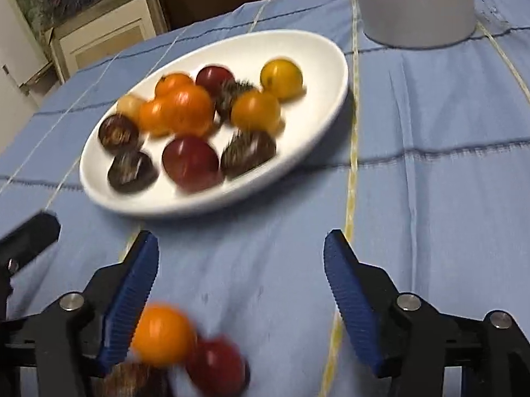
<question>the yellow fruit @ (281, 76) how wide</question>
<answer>3.7 centimetres</answer>
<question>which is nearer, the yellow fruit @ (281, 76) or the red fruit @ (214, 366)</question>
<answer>The red fruit</answer>
